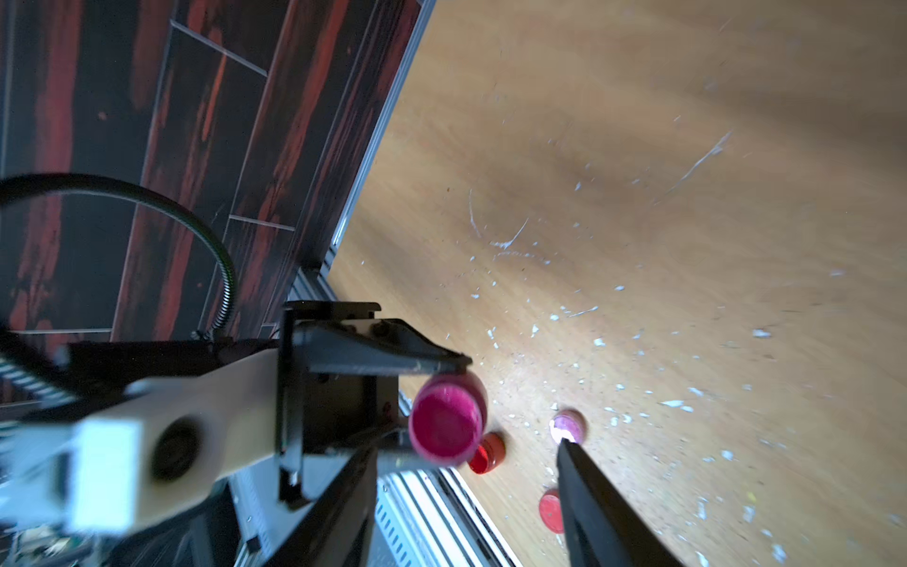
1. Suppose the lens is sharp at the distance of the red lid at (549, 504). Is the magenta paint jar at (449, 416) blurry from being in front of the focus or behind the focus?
in front of the focus
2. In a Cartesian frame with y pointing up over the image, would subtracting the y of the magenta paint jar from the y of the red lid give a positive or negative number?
negative
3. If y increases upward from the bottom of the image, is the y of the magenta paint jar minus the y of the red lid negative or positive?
positive
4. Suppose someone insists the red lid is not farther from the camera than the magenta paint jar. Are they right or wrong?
wrong
